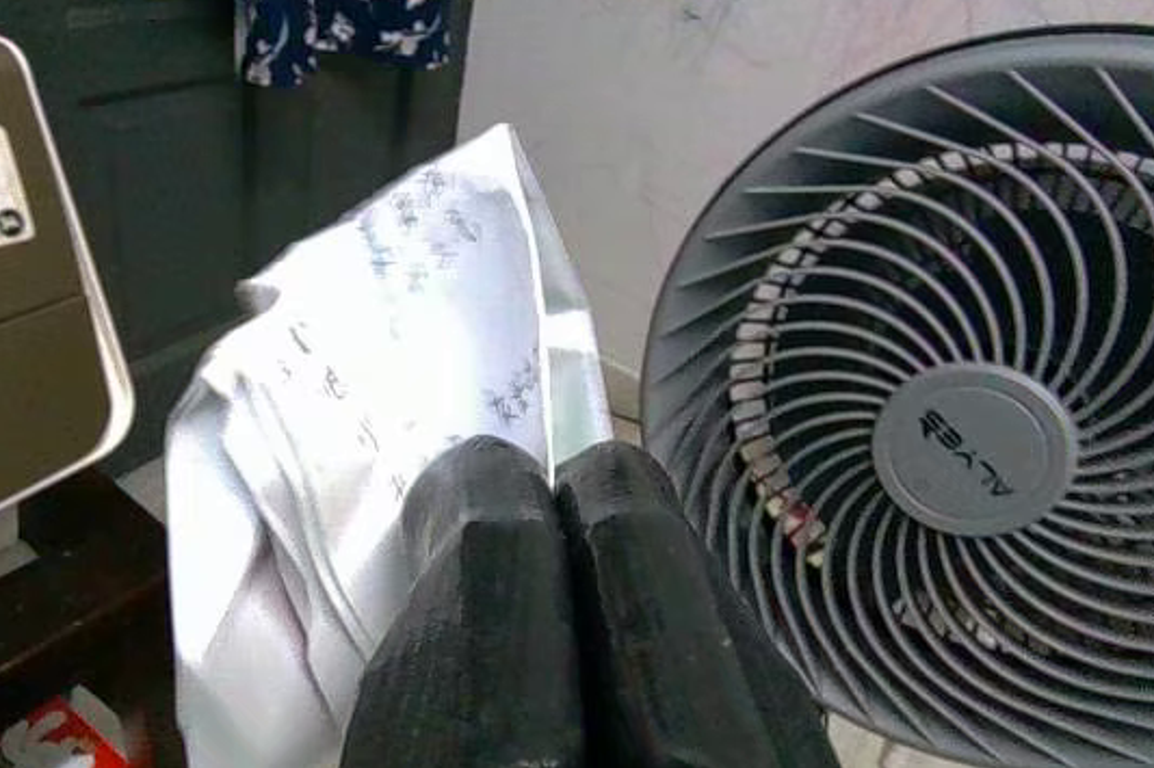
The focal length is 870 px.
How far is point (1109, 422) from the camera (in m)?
0.28
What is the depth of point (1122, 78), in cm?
25.7
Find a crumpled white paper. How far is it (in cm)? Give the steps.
Pixel: (366, 431)
Opposite edges: (176, 678), (546, 210)
Apparent span = sqrt((546 - 176)^2 + (678 - 210)^2) = 597 px
True span ≈ 8.3 cm
Depth = focal length * true span / apparent span = 870 * 8.3 / 597 = 12.1 cm
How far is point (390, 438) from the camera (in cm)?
11.8
